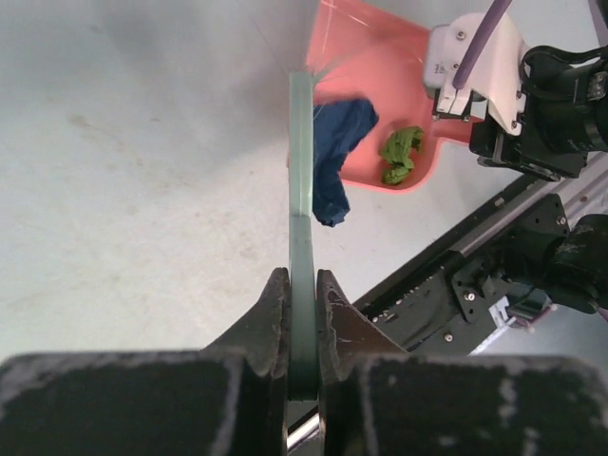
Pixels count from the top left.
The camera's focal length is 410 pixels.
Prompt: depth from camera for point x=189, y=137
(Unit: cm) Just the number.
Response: 34.6

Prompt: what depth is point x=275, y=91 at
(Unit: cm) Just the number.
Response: 36.9

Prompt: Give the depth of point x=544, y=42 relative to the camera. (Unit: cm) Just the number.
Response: 49.0

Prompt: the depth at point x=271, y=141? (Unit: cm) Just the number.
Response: 37.3

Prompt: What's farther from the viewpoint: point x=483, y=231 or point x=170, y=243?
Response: point x=483, y=231

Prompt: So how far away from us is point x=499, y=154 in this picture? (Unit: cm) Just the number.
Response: 27.5

